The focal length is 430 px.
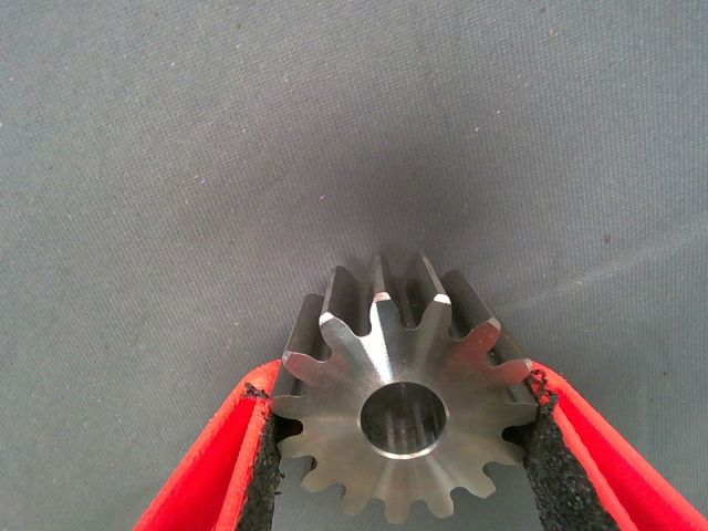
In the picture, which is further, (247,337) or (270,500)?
(247,337)

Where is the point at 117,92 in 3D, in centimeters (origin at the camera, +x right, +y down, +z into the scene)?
(-5.6, -3.8, 9.7)

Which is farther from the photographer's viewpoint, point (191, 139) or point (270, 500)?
point (191, 139)

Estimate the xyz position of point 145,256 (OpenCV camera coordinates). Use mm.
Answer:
(-57, -1, 111)

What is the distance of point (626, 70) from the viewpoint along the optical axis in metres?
0.100

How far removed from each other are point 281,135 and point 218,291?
4.6 cm

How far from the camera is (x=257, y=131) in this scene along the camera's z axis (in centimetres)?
10.1

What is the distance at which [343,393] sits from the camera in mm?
76

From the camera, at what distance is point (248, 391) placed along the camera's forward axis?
77 millimetres

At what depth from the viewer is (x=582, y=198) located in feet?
0.366

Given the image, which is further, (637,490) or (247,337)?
(247,337)

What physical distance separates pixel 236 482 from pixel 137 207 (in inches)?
2.91

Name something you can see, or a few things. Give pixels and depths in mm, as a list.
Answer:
- smaller gear (408, 416): 81 mm

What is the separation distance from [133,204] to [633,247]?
0.133m

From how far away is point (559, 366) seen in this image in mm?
128

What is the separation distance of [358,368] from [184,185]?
0.065 metres

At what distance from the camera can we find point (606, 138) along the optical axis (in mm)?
106

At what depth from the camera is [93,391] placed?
0.124 meters
